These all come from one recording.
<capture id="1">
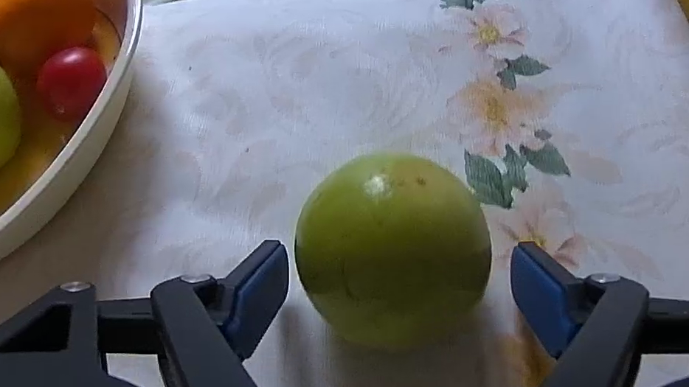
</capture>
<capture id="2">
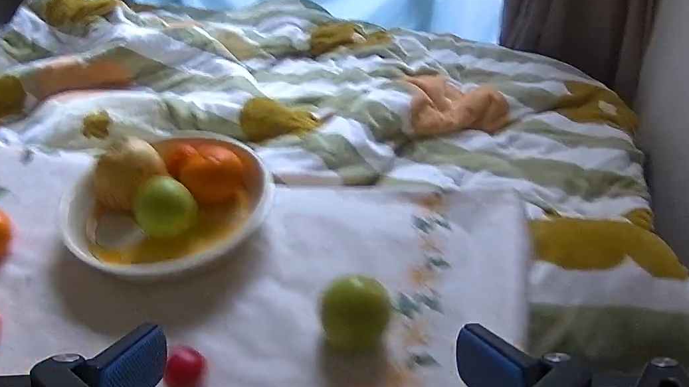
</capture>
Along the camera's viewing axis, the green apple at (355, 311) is 32 centimeters out.
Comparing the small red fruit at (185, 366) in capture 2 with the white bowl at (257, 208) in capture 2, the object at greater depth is the white bowl.
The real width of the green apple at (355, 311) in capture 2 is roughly 5 centimeters.
